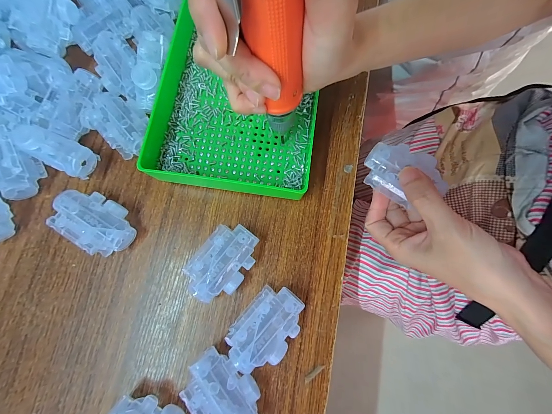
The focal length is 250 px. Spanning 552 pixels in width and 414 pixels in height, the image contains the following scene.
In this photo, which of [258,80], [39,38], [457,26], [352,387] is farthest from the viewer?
[352,387]

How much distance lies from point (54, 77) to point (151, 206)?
0.157m

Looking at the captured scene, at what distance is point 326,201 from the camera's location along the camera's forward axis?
0.246 metres

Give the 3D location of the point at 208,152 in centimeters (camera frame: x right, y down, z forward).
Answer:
(-6.6, -5.3, 24.5)

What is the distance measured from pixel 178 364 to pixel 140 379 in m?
0.034

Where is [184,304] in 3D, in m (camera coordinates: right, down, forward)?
(-0.084, 0.089, 0.227)

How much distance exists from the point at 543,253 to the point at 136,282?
0.395 meters

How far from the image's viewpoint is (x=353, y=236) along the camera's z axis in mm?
310

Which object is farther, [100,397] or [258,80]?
[100,397]

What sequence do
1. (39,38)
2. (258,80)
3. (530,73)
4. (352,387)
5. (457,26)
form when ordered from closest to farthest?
1. (258,80)
2. (457,26)
3. (39,38)
4. (530,73)
5. (352,387)

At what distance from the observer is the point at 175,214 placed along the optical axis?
243mm

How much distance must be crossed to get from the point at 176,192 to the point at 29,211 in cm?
14.3

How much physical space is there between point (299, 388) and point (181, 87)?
0.999ft

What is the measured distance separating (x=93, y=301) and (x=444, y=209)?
308mm

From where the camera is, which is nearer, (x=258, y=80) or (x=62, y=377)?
(x=258, y=80)

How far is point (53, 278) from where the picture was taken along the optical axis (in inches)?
9.09

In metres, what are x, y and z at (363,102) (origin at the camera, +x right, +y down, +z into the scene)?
(0.095, -0.113, 0.266)

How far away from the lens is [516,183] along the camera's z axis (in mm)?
264

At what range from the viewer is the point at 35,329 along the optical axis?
22.2cm

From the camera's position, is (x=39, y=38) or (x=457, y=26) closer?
(x=457, y=26)

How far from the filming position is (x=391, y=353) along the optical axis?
0.827 meters

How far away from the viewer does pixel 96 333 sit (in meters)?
0.222

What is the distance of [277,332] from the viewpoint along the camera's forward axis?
19.7cm
